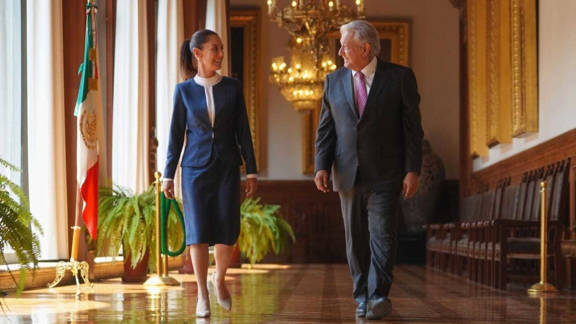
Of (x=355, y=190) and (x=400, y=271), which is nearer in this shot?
(x=355, y=190)

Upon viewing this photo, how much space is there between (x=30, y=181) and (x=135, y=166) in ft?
15.6

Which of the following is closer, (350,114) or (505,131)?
(350,114)

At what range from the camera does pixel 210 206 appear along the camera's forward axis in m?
8.76

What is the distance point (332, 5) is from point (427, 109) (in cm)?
1037

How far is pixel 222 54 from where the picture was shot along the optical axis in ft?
29.2

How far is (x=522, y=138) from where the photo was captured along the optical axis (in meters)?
21.7

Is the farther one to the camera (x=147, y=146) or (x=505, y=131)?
(x=505, y=131)

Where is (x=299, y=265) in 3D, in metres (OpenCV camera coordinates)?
(0.17, 1.59, 27.33)

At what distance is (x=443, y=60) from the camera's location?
31.4m

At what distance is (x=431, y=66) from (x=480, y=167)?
407 cm

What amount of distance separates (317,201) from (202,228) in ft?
72.9

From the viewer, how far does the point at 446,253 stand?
74.6ft

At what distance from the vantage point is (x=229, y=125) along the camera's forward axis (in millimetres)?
9023

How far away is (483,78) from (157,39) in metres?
5.94

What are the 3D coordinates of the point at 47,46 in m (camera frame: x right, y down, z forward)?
(-1.92, -0.92, 14.24)

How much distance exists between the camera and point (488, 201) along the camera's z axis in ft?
74.5

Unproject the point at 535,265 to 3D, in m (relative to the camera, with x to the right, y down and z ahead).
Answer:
(2.65, 1.10, 19.06)

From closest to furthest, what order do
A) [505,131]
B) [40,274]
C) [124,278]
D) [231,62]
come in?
[40,274] → [124,278] → [505,131] → [231,62]

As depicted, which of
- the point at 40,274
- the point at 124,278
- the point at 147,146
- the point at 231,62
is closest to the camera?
the point at 40,274

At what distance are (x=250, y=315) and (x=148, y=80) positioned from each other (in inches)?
430

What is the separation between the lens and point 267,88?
31.4 meters

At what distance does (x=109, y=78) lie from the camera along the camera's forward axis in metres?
18.7
